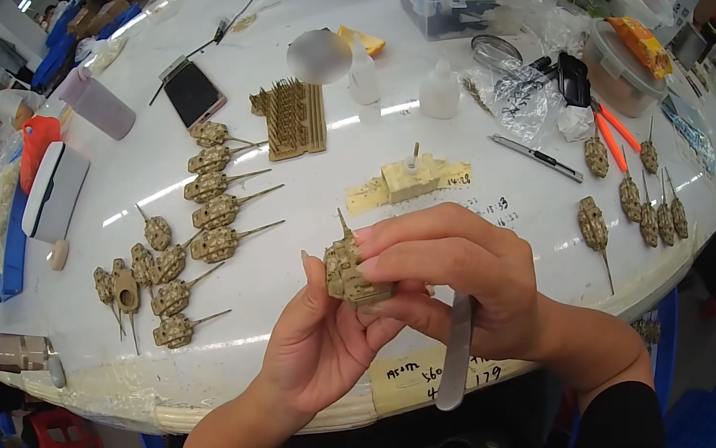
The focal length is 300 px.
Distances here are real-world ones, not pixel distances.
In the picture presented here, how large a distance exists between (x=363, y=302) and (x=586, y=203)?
0.301 metres

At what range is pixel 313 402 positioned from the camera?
164 millimetres

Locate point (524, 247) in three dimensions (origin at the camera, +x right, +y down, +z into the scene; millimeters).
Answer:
(81, 11, 127)

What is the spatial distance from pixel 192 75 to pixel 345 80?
28.2 cm

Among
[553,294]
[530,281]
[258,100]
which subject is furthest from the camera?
[258,100]

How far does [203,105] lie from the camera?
0.375m

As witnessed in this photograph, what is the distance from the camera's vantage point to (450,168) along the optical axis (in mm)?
309

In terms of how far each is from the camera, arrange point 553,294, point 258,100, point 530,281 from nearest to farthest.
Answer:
point 530,281
point 553,294
point 258,100

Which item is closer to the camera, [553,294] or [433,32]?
[553,294]

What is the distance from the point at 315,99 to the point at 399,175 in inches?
6.63

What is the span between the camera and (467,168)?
30.7 centimetres

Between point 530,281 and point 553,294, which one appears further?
point 553,294

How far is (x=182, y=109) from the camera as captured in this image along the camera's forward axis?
1.259ft

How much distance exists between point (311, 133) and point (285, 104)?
6.1 centimetres

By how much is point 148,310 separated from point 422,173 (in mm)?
379

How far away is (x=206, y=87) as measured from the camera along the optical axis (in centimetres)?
38.6

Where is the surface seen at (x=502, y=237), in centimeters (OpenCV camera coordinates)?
(6.7, 0.6, 12.5)

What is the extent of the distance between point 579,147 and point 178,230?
540 millimetres

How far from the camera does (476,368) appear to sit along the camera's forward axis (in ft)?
0.815

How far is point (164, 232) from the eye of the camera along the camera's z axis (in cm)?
31.9

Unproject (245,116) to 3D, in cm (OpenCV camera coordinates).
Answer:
(-15.2, -14.9, 36.6)

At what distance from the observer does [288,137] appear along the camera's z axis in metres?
0.337
